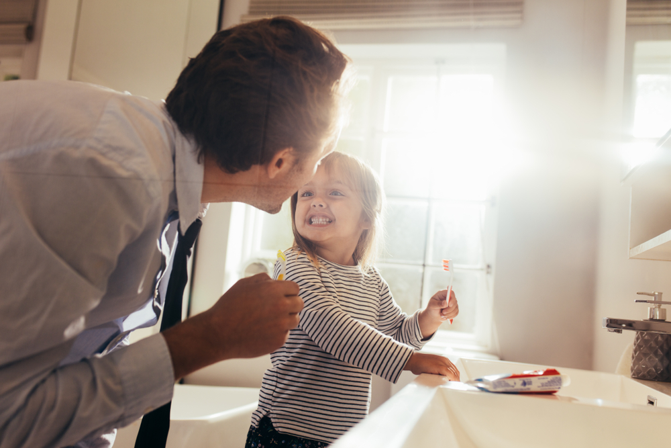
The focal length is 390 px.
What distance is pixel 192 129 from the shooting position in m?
0.45

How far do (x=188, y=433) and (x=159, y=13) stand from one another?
610mm

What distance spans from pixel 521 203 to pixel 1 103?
985 millimetres

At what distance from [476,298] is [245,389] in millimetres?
544

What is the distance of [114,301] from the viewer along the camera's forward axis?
0.41m

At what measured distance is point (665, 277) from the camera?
2.50 feet

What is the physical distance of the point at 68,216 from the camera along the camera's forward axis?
13.3 inches

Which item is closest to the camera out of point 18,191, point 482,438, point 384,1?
point 18,191

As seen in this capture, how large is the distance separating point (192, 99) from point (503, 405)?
562 millimetres

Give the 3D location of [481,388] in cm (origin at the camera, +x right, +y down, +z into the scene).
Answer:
(20, 23, 54)

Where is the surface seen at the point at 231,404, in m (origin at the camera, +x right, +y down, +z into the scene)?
(-0.18, 0.30, 0.66)

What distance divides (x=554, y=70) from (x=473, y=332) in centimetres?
65

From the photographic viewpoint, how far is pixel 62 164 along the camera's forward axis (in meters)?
0.34

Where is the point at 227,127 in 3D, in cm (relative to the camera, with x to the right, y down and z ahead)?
(-13, -12, 48)

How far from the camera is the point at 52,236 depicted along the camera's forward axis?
33 cm

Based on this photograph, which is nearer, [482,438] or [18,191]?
[18,191]

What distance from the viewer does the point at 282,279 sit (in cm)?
66

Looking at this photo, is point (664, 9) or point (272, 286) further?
point (664, 9)

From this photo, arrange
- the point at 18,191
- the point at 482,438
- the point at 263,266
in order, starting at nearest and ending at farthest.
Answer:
the point at 18,191, the point at 482,438, the point at 263,266

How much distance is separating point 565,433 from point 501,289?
0.45m

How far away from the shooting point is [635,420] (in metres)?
0.50

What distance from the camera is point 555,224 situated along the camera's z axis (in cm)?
94

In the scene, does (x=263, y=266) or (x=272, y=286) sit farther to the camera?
(x=263, y=266)
